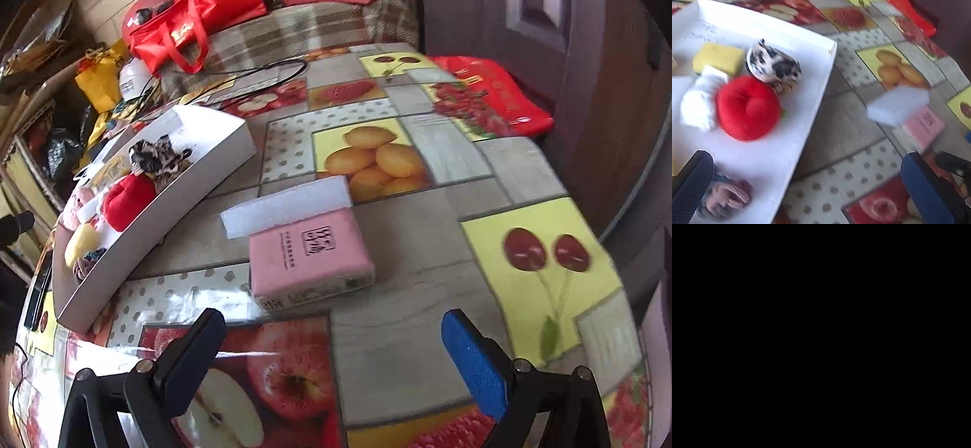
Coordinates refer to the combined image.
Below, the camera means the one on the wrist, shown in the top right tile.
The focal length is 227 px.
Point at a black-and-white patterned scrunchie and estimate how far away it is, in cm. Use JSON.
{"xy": [773, 66], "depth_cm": 22.4}
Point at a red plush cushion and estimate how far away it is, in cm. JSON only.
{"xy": [748, 108], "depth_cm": 20.8}
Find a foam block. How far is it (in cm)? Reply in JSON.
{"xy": [896, 104], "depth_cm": 27.8}
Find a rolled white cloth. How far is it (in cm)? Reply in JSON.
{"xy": [700, 103], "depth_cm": 20.0}
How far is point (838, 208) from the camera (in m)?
0.210
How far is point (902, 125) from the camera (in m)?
0.264
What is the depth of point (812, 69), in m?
0.325
